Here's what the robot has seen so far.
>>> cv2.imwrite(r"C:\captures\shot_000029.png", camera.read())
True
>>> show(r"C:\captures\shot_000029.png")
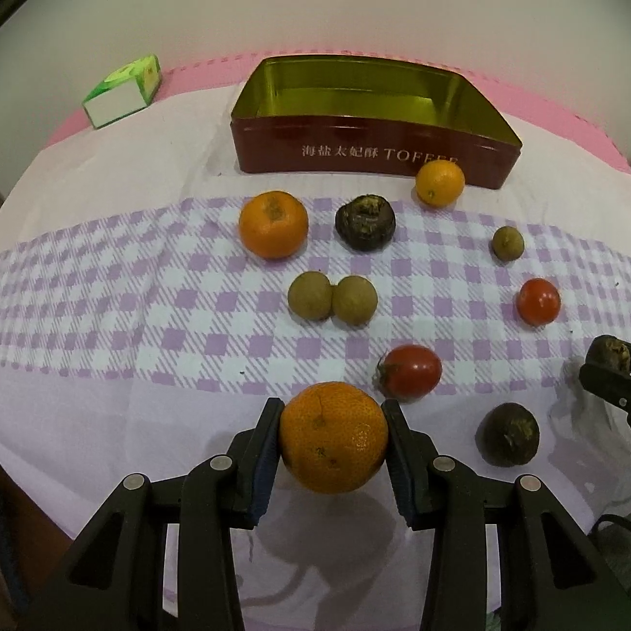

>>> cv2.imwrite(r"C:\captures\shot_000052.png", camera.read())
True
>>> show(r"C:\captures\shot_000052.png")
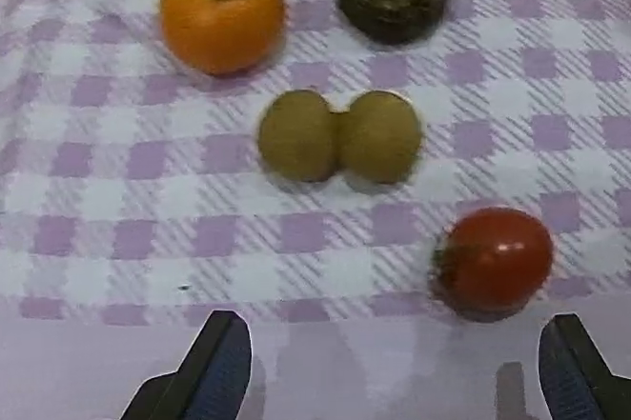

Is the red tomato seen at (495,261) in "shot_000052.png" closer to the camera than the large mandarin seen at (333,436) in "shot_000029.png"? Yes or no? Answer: No
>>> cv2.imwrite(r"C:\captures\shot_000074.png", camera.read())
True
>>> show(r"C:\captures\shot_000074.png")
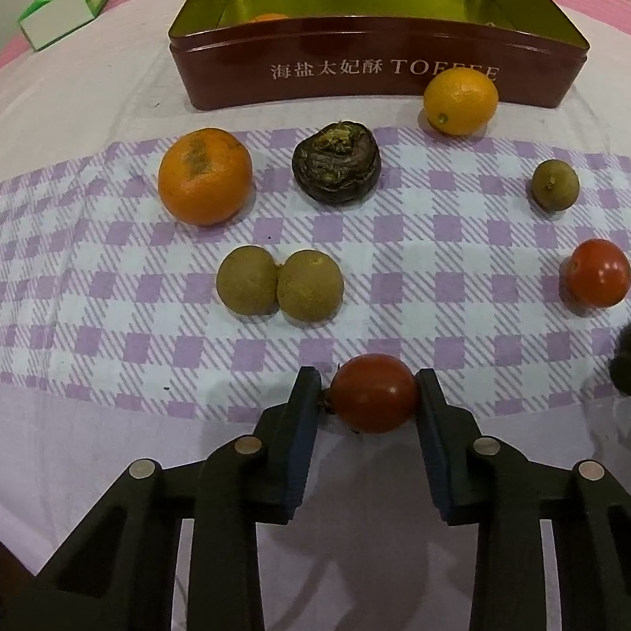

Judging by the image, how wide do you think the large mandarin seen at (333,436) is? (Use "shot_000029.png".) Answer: 36 mm
